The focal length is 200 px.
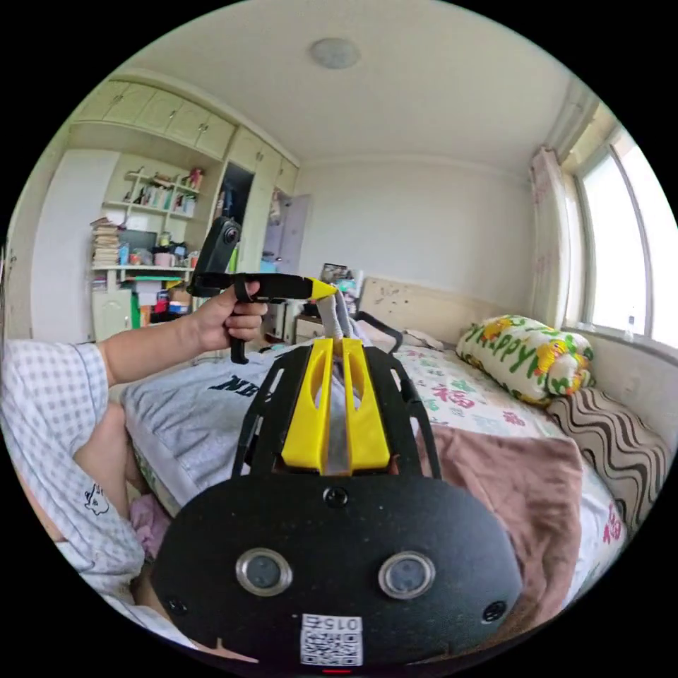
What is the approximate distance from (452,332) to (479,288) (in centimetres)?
72.5

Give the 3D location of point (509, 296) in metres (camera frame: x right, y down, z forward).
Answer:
(2.289, -0.621, 2.036)

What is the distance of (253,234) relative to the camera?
2.569m

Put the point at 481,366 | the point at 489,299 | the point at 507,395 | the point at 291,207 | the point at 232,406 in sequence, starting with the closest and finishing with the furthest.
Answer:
the point at 232,406 → the point at 507,395 → the point at 481,366 → the point at 489,299 → the point at 291,207

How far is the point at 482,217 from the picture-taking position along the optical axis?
1.971 meters

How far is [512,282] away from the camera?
1987 mm

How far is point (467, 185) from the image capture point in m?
1.923

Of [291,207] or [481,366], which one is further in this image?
[291,207]

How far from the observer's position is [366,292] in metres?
2.778

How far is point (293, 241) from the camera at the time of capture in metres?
3.118

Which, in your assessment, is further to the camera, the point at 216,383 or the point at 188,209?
the point at 188,209

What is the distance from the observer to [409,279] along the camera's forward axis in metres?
2.571

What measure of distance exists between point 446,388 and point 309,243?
9.794ft

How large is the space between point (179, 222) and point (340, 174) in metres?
2.653

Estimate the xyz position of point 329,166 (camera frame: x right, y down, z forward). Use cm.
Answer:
(-17.9, -305.3, 261.3)

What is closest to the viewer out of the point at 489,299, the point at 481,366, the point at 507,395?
the point at 507,395

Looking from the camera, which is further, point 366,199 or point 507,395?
point 366,199

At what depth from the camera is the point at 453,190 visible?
2034 millimetres

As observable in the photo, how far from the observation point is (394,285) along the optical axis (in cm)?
262.9

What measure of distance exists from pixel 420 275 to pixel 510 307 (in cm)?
136.0

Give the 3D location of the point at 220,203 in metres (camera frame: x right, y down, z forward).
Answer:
(-1.614, -1.885, 1.996)

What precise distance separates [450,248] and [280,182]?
2.883 metres

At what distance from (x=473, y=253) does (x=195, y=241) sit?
3782mm
